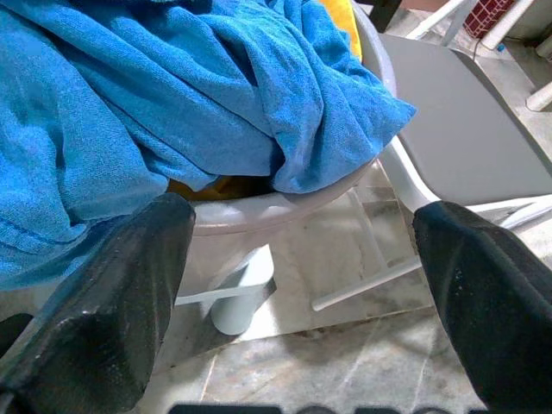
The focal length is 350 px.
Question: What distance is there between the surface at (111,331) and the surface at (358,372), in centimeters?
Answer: That's roughly 82.1 cm.

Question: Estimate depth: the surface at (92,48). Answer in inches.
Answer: I'd estimate 4.6 in.

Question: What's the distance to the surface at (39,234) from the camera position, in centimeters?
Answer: 11.7 cm, roughly.

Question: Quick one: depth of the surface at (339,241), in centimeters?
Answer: About 92.1 cm.

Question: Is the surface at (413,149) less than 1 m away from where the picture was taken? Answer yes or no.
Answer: yes

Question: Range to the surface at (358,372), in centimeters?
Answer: Maybe 77.2 cm.

